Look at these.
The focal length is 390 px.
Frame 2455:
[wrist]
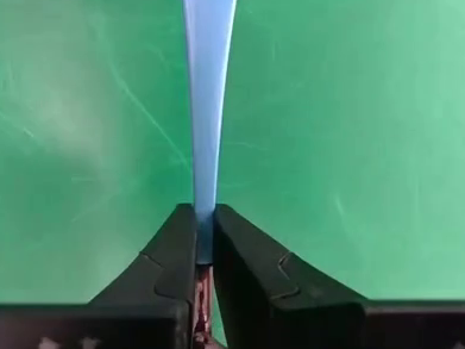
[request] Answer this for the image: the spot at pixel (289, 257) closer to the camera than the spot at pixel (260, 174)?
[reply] yes
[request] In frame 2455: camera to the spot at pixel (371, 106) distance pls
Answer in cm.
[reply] 15.2cm
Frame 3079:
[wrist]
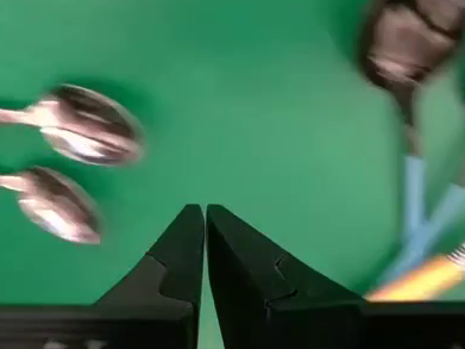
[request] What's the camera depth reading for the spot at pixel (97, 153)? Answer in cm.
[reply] 17.9cm
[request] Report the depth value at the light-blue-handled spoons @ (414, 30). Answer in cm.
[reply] 15.6cm
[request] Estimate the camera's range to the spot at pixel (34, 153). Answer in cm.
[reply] 20.5cm
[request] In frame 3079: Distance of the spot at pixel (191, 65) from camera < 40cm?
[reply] yes
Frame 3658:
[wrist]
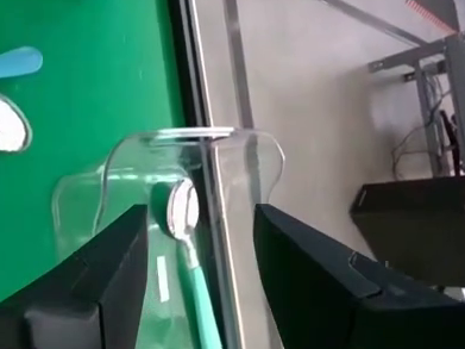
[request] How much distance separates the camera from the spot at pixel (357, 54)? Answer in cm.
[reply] 260.9cm
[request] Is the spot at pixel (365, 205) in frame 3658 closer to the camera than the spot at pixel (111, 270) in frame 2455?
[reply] no
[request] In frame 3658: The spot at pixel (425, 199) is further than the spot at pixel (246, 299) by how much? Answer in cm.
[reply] 172.5cm
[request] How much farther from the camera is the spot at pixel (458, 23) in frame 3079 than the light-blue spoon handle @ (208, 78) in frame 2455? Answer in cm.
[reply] 6.7cm
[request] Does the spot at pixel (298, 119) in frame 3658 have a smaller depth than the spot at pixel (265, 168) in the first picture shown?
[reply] no
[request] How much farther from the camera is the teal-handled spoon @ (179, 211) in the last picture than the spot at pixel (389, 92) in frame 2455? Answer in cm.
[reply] 20.3cm
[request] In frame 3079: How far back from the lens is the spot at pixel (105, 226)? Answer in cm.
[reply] 23.0cm
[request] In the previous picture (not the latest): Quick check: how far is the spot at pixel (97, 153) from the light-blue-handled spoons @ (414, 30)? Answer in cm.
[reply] 14.2cm
